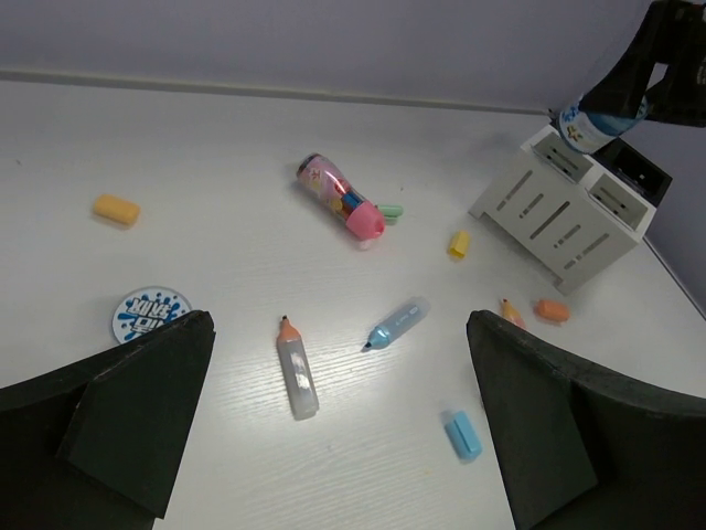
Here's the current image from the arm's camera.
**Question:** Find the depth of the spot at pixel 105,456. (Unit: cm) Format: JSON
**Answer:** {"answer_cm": 8.9}

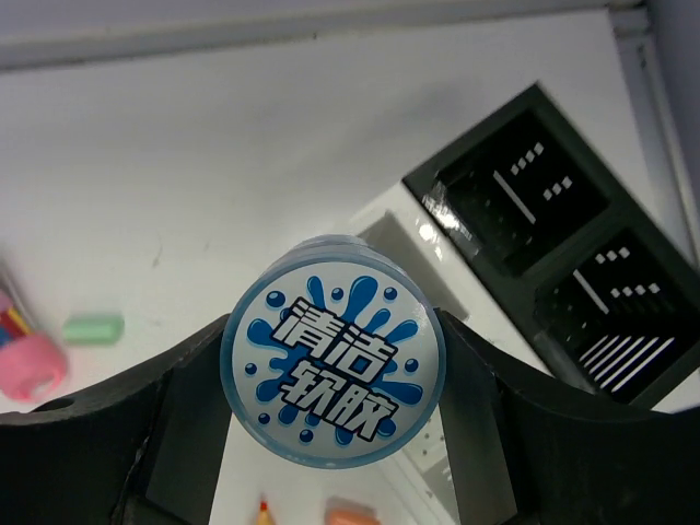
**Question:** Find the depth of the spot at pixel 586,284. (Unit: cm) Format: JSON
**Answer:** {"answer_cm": 32.8}

